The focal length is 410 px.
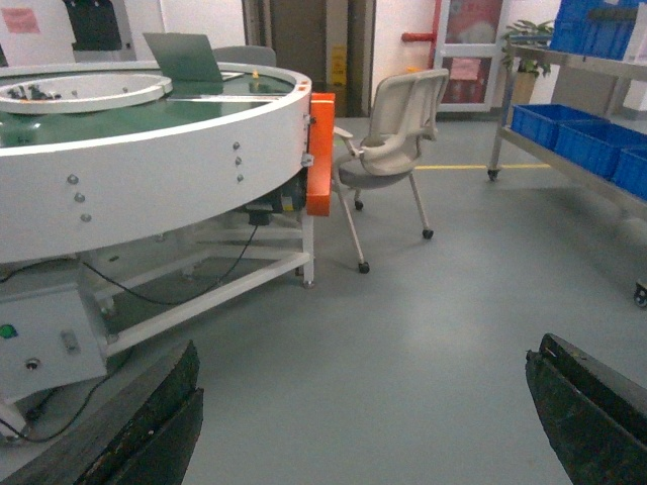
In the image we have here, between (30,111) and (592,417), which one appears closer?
(592,417)

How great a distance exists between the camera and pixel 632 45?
5.944ft

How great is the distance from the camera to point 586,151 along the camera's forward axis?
6.710 ft

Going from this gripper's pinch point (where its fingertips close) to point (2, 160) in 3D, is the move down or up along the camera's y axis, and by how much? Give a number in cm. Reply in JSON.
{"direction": "up", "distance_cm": 20.5}

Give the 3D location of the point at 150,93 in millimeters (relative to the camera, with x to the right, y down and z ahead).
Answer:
(-645, -565, 1427)

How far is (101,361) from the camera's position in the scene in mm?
1154

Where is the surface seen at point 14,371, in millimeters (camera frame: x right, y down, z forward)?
(-837, 310, 1066)

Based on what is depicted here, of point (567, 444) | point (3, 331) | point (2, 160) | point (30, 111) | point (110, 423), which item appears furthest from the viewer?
point (30, 111)

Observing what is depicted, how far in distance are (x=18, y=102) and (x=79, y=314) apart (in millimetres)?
713

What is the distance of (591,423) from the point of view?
0.269 ft

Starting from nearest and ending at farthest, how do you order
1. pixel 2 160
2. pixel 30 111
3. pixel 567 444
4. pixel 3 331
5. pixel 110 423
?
pixel 110 423, pixel 567 444, pixel 2 160, pixel 3 331, pixel 30 111

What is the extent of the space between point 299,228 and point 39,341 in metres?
1.123

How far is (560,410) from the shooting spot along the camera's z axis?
0.090 m

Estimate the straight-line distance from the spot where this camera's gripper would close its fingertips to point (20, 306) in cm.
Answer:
119.4

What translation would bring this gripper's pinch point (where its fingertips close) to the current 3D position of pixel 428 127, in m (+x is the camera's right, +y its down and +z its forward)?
(0.414, -0.587, 1.728)

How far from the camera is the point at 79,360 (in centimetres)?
112.5

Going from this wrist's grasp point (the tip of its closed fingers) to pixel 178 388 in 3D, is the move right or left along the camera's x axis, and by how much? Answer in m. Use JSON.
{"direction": "left", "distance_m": 0.043}

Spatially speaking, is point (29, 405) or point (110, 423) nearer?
point (110, 423)

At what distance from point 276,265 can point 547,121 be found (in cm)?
179.9

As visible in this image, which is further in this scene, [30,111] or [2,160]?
[30,111]

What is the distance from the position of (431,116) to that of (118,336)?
1512 millimetres

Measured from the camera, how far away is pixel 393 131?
1707mm

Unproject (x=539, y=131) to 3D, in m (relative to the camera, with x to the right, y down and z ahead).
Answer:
(1.221, -0.726, 2.418)

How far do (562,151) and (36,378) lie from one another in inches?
99.19

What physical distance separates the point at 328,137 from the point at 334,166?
0.415 meters

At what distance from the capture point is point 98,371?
116.4 cm

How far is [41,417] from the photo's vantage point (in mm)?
1257
